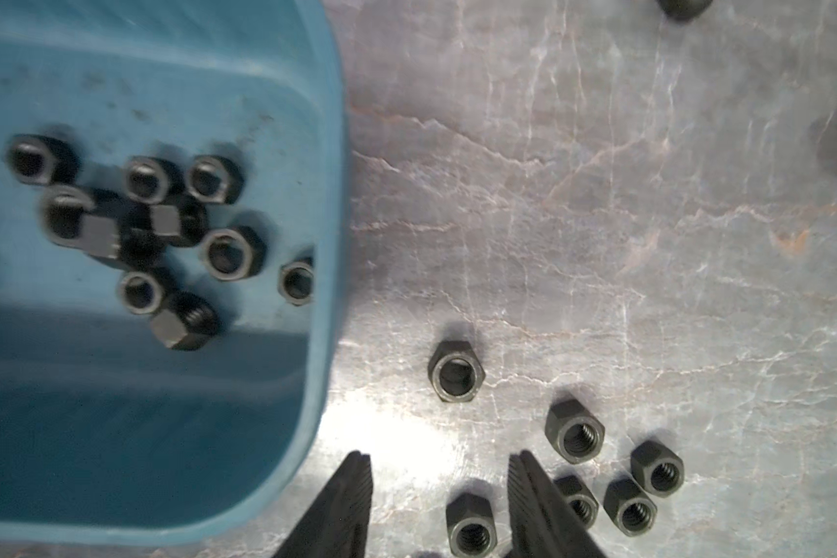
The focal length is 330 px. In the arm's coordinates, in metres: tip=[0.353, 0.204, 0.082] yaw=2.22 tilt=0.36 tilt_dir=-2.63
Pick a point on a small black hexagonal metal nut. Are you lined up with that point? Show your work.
Small black hexagonal metal nut: pixel (573, 429)
Where the gripper would land: (431, 394)
Gap right in the image ≈ 0.069 m
Gap up in the image ≈ -0.020 m
Image right, in the arm's axes = (cos(yaw), sin(yaw)) = (cos(2.22), sin(2.22)) = (-0.605, 0.797)
Image up, in the arm's axes = (-sin(yaw), cos(yaw)) = (-0.797, -0.605)
Move = gap right * image right + gap up * image up = 0.069 * (-0.605, 0.797) + (-0.020) * (-0.797, -0.605) = (-0.026, 0.067) m
Goal = tip + move = (0.353, 0.204) + (-0.026, 0.067) = (0.327, 0.271) m
Length of the move = sqrt((-0.026)^2 + 0.067^2) = 0.072 m
Lined up (within 0.02 m)? 0.072 >= 0.02, so no
